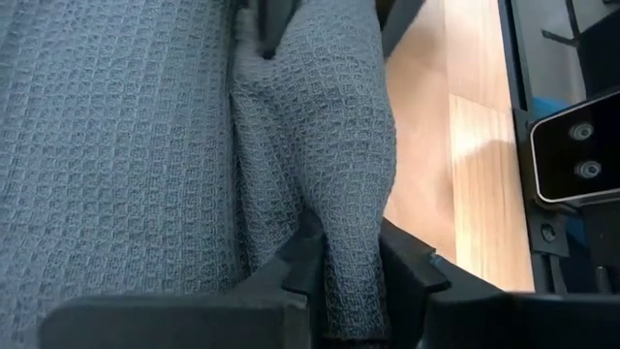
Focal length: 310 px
I want the one farther from the camera, the surface at column 36, row 293 or the surface at column 411, row 106. Answer in JSON.
Answer:
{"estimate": "surface at column 411, row 106"}
Camera-to-surface at column 360, row 227 range, in inches? No need to be exact. Answer in JSON.
Answer:
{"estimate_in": 3}
Of the surface at column 322, row 218 and the surface at column 449, row 248, which sits deeper in the scene? Answer in JSON.
Answer:
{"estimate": "surface at column 449, row 248"}
How far off is the surface at column 36, row 293 from the surface at column 322, row 218, in inches? No need to be exact. Answer in JSON.
Answer:
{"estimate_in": 3}
Distance from the surface at column 360, row 227 to the surface at column 537, row 215, in inches? No need to be exact. Answer in JSON.
Answer:
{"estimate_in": 5}
How much distance separates the camera from the surface at column 431, row 125, in inches? No need to be exact. Answer in JSON.
Answer:
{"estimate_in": 6}
Please report the distance between the lens and the surface at column 537, row 215. [inches] No need to be exact. Answer in JSON.
Answer:
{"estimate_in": 6}
